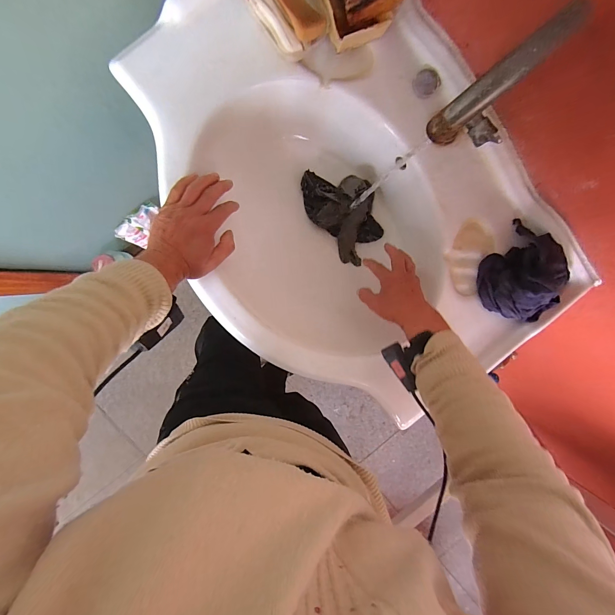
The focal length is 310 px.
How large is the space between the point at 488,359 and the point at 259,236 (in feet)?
1.411

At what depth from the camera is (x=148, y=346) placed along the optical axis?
364 mm

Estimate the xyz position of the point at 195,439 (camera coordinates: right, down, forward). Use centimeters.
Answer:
(-12.7, 15.0, 35.0)

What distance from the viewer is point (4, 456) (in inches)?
6.02

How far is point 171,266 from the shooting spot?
0.380 metres

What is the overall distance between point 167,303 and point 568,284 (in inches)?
23.25

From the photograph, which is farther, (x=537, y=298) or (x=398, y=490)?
(x=398, y=490)

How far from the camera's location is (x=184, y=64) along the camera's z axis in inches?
16.32

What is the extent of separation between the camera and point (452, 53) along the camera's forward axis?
0.437 meters

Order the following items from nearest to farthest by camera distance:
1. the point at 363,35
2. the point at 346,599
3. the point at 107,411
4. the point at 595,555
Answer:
the point at 346,599, the point at 595,555, the point at 363,35, the point at 107,411

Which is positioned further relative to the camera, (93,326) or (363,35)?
(363,35)

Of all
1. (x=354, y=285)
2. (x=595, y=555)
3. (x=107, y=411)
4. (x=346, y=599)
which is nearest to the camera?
(x=346, y=599)

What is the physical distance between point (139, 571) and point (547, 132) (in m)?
0.601

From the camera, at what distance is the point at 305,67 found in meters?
0.440

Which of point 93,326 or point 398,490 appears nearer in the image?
point 93,326

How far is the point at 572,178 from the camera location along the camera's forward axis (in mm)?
436

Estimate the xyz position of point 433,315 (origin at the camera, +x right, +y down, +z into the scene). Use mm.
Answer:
(174, 11, 424)

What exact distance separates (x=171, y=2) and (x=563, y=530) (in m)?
0.692

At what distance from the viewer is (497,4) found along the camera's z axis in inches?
14.32

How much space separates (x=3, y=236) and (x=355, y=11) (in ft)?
2.882

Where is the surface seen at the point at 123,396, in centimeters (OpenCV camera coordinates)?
(-68.8, 33.4, 114.8)

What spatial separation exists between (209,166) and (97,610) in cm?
48.0

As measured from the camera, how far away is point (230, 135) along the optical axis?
463 millimetres
